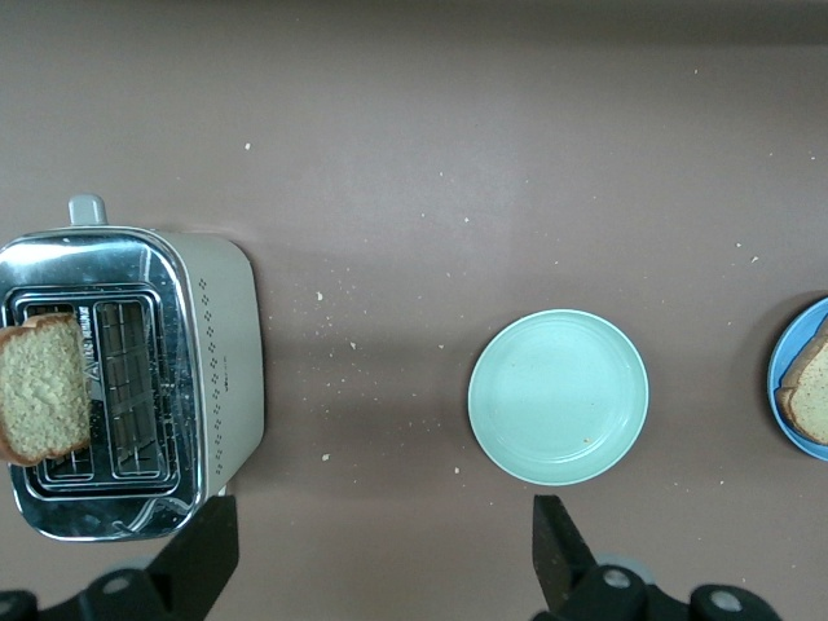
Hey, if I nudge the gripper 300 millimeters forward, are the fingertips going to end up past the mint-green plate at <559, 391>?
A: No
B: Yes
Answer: A
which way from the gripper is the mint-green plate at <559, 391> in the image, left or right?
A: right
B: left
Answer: A
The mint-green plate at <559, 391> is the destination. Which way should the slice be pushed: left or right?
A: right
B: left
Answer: A
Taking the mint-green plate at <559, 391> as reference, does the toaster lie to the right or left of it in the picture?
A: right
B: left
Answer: B
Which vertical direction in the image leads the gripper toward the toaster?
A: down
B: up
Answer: B
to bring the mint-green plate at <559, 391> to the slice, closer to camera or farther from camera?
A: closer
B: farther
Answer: A
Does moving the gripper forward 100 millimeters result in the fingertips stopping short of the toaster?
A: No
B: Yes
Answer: B
